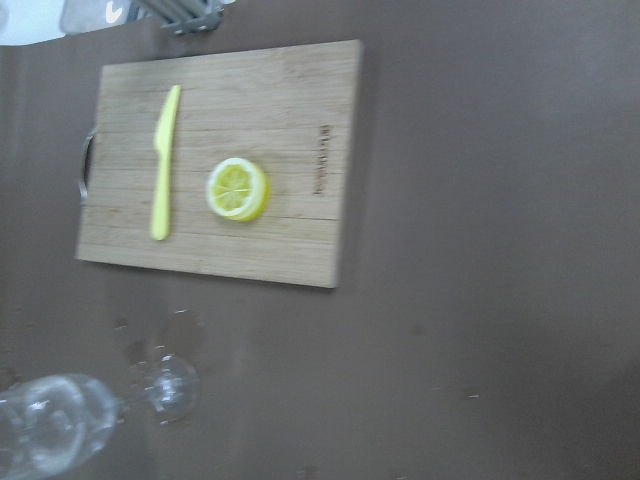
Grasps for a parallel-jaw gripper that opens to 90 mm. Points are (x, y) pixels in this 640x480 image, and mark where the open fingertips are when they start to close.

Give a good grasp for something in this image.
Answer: [[229, 228], [255, 153]]

